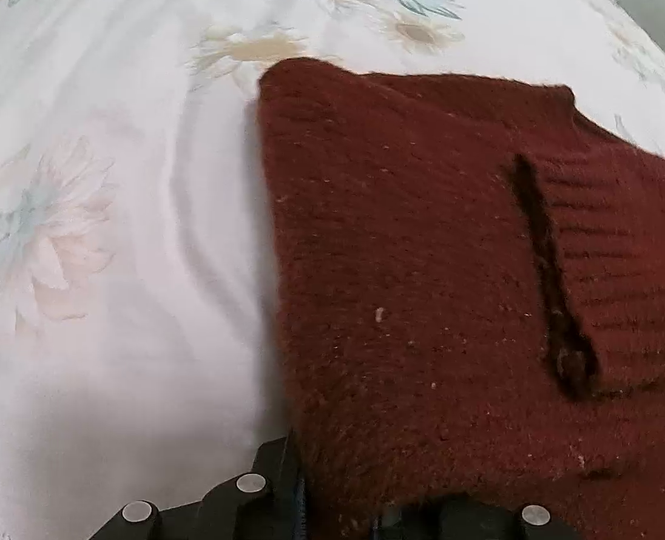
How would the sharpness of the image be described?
Slightly soft and grainy
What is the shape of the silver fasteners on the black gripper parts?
Round
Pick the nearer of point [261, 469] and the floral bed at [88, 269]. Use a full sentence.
Out of point [261, 469] and the floral bed at [88, 269], closest to the camera is point [261, 469].
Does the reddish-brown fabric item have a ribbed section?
Yes, part of the fabric item is ribbed.
